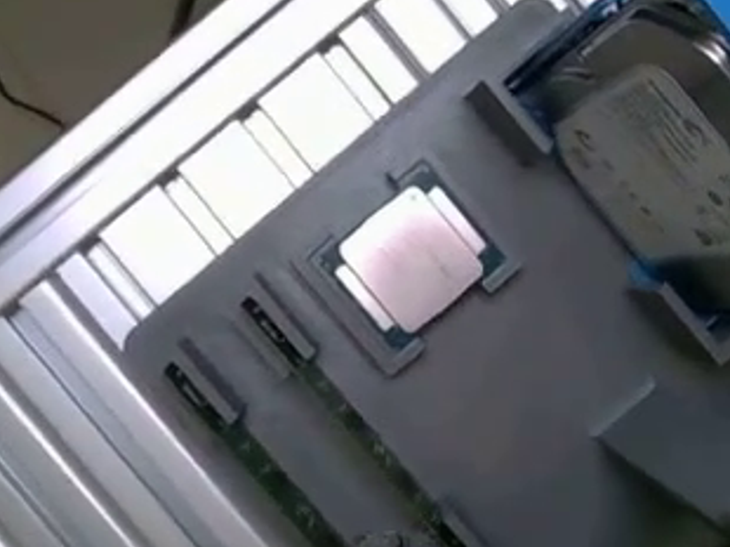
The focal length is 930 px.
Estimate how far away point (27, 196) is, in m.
0.356
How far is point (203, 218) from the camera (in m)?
0.360
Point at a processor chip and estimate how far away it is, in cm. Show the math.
Location: (410, 260)
Opposite edges: (360, 304), (464, 215)
Size in pixels = sqrt((464 - 360)^2 + (304 - 215)^2) = 137 px
Real size ≈ 5.0 cm
Distance = focal length * real size / size in pixels = 930 * 5.0 / 137 = 33.9 cm
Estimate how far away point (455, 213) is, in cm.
33.7
